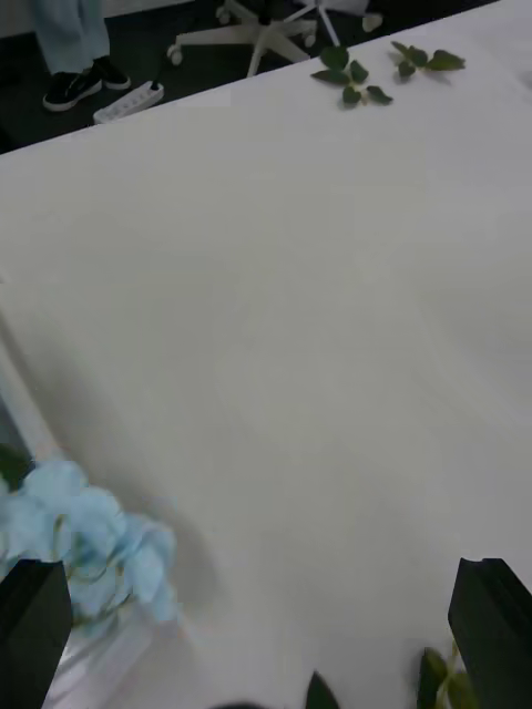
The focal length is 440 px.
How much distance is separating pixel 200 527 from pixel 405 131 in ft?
1.967

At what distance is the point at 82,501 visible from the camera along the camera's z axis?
272 mm

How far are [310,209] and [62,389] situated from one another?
0.345m

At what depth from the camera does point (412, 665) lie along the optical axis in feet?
1.091

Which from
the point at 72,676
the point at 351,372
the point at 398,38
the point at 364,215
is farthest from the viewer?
the point at 398,38

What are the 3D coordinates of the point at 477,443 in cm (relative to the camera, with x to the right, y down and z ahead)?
(20.9, 8.7, 42.4)

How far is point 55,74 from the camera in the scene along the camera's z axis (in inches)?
61.45

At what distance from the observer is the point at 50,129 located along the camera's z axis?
59.86 inches

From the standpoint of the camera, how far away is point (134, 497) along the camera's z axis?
0.355 m

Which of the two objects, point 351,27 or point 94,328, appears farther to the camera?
point 351,27

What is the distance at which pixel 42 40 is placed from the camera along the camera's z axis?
149.0 centimetres

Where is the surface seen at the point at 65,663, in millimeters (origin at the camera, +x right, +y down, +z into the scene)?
(-133, 208, 289)

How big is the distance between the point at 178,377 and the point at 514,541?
339 mm

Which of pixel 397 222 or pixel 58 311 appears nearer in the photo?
pixel 58 311

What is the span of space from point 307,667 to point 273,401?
211mm

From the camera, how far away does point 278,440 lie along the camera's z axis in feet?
1.295

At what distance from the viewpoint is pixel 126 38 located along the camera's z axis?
1.802m

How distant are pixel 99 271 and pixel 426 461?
372 mm

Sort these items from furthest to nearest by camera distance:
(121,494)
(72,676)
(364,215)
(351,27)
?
(351,27)
(364,215)
(121,494)
(72,676)

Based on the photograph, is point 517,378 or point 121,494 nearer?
point 121,494

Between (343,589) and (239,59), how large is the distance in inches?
82.27

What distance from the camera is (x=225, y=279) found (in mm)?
463

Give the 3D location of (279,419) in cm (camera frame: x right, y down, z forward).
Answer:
(1.5, 6.0, 40.4)
